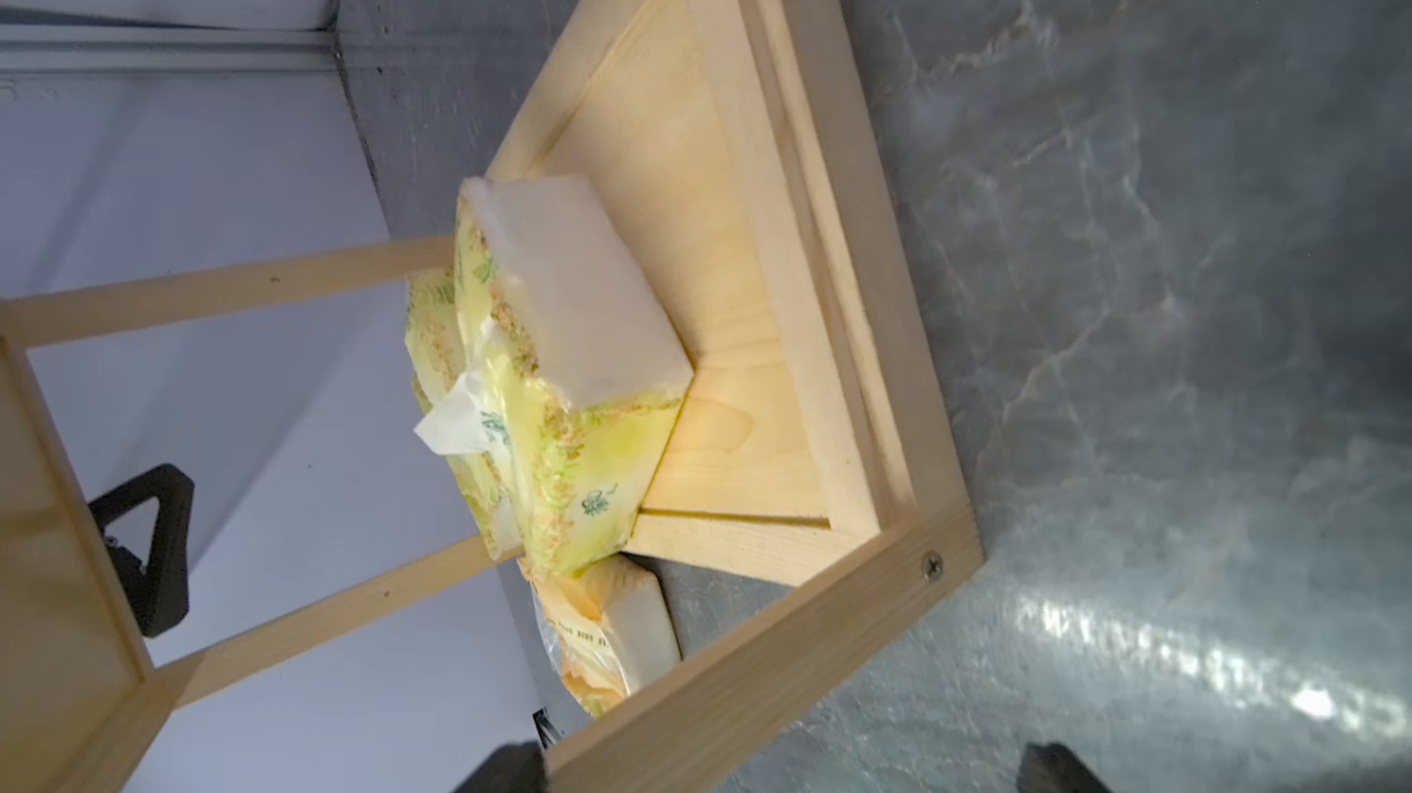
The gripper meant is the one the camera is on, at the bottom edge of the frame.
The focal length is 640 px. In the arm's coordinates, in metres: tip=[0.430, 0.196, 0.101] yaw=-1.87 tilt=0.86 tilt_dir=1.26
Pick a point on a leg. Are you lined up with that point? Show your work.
Leg: at (746, 689)
Where the gripper would land, going straight down: (1068, 544)
Offset right in the image: about -0.026 m
Offset up in the image: about -0.012 m
Image right, in the arm's axes = (cos(yaw), sin(yaw)) = (cos(-1.87), sin(-1.87)) = (-0.295, -0.956)
Image up, in the arm's axes = (-sin(yaw), cos(yaw)) = (0.956, -0.295)
Move = offset right * image right + offset up * image up = -0.026 * (-0.295, -0.956) + (-0.012) * (0.956, -0.295) = (-0.004, 0.028) m
Goal = tip + move = (0.430, 0.196) + (-0.004, 0.028) = (0.426, 0.224) m
Length of the move = sqrt((-0.004)^2 + 0.028^2) = 0.028 m
Lined up (within 0.02 m)? 0.028 >= 0.02, so no
